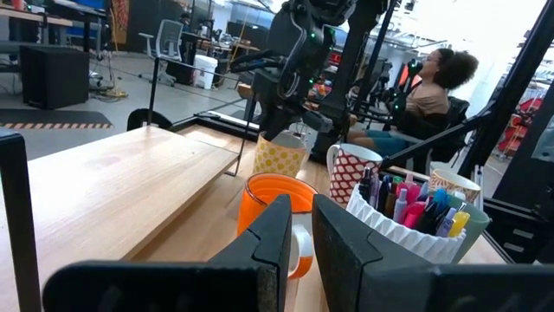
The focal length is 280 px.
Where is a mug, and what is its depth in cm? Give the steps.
Location: (280, 155)
Endpoints: (255, 152), (304, 156)
Size in the image = √((304 − 255)² + (156 − 152)²) = 49 px
Physical size ≈ 9.0 cm
Distance = focal length × physical size / size in the image = 280 × 9.0 / 49 = 51.4 cm
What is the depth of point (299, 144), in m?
0.510
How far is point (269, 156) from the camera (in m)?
0.496
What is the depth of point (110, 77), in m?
3.998
